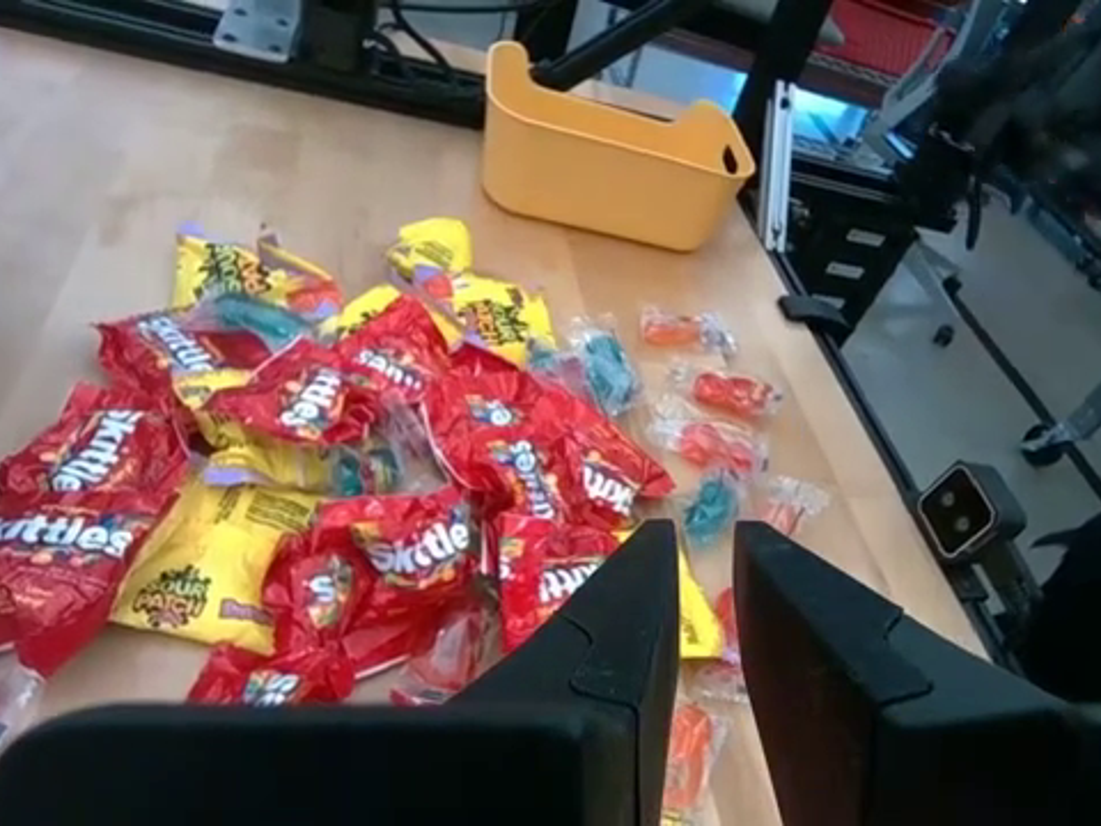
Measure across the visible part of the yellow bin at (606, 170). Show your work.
Real size ≈ 18.7 cm
Opposite edges: (488, 119), (735, 195)
Size in pixels = sqrt((735 - 488)^2 + (195 - 119)^2) = 258 px
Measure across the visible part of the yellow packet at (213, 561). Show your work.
Real size ≈ 6.3 cm
Opposite edges: (190, 638), (237, 487)
Size in pixels = sqrt((237 - 190)^2 + (638 - 487)^2) = 158 px
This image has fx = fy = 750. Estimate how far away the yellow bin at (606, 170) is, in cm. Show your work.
Distance from the camera = focal length * real size / size in pixels = 750 * 18.7 / 258 = 54.4 cm
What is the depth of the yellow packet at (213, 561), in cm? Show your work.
Distance from the camera = focal length * real size / size in pixels = 750 * 6.3 / 158 = 29.9 cm
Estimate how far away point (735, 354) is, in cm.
52.6
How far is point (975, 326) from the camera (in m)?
2.58
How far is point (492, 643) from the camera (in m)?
0.30
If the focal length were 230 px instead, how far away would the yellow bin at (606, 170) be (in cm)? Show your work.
Distance from the camera = focal length * real size / size in pixels = 230 * 18.7 / 258 = 16.7 cm
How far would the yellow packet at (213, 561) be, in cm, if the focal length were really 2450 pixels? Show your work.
Distance from the camera = focal length * real size / size in pixels = 2450 * 6.3 / 158 = 97.7 cm
